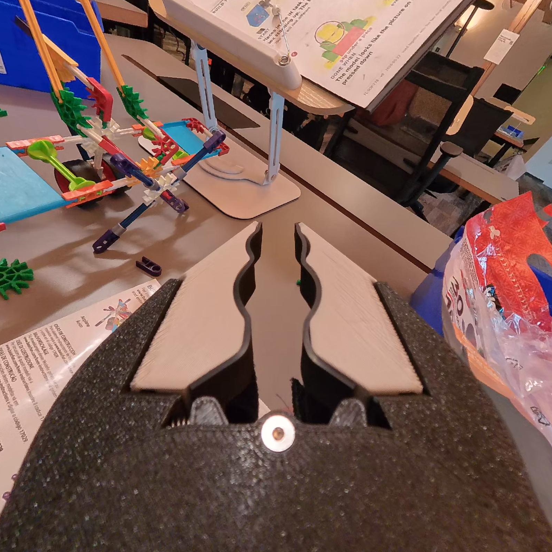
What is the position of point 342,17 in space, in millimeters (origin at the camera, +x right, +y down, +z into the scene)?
(68, -264, 262)

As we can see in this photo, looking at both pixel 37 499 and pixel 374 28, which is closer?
pixel 37 499

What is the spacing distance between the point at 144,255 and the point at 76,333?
90 mm

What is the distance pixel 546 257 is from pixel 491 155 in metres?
4.356

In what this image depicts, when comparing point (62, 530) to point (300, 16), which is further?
point (300, 16)

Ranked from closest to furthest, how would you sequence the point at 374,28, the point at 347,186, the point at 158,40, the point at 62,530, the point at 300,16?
the point at 62,530 → the point at 374,28 → the point at 300,16 → the point at 347,186 → the point at 158,40

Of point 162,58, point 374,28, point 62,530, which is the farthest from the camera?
point 162,58

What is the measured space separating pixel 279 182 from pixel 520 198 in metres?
0.312

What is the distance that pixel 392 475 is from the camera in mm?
49

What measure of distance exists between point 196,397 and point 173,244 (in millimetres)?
253

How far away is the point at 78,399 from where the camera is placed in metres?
0.063

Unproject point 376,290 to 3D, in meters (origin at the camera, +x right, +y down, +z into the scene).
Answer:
(0.033, 0.004, 0.091)

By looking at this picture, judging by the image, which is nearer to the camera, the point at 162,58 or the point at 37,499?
the point at 37,499

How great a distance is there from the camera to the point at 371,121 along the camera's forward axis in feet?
4.179

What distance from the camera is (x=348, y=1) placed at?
263 millimetres

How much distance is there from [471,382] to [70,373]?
0.207 metres

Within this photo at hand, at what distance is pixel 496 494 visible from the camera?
0.050 metres

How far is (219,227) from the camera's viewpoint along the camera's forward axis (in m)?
0.335

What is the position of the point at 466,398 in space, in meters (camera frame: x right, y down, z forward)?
(0.042, 0.026, 0.063)

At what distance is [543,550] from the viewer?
0.044 meters

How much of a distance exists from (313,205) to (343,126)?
3.734ft

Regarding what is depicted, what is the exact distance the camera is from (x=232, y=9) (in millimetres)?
297

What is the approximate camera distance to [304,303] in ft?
0.977
